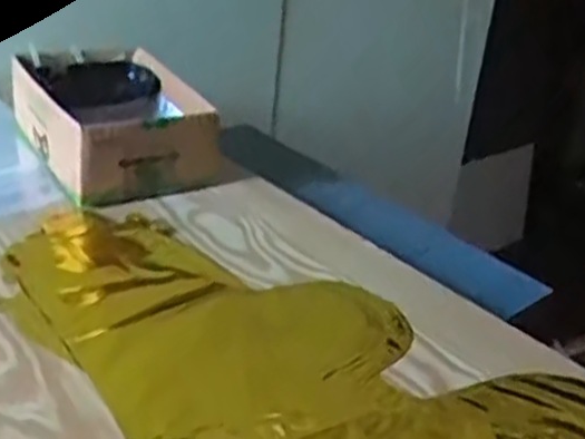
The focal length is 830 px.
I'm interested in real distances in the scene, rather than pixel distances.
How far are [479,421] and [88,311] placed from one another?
26.7cm

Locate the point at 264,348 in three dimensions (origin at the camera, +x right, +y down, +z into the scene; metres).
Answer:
(-0.018, 0.083, 0.535)

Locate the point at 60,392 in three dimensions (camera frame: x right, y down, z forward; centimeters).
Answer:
(-13.5, 10.1, 48.9)

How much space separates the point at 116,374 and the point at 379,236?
360 millimetres

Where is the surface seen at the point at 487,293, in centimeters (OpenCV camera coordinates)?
(17.6, 6.7, 73.8)

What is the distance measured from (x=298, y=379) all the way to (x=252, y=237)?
0.18 m

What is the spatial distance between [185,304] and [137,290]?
38 millimetres

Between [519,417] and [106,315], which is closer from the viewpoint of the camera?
[519,417]

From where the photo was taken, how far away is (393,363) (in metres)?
0.54

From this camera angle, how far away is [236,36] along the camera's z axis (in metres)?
1.21

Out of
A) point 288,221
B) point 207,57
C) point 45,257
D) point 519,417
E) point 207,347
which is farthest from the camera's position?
point 207,57

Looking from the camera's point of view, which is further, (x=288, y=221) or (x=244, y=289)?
(x=288, y=221)

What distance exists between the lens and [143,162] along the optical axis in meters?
0.69

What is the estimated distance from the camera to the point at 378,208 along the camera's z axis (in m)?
0.81

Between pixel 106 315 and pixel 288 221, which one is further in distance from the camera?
pixel 288 221

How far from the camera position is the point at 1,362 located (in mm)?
510

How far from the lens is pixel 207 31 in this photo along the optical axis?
1.22m

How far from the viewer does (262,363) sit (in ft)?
1.72

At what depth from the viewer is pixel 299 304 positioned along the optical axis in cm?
56.5

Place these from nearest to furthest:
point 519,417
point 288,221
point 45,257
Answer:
1. point 519,417
2. point 45,257
3. point 288,221

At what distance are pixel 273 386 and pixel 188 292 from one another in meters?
0.11

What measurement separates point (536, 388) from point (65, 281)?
0.33 m

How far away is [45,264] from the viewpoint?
1.987 feet
